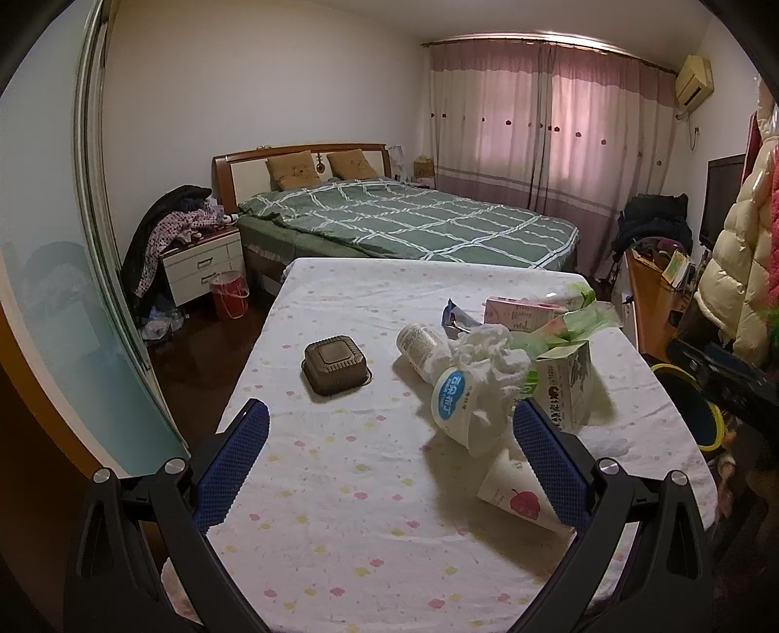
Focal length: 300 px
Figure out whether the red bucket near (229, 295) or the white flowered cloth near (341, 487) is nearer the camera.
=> the white flowered cloth
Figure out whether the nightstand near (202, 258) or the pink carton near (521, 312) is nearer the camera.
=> the pink carton
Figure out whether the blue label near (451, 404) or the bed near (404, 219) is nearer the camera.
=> the blue label
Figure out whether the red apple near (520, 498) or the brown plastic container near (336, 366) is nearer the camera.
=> the red apple
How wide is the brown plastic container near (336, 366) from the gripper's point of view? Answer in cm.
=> approx. 7.2 centimetres
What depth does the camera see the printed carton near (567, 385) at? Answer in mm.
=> approx. 218 millimetres
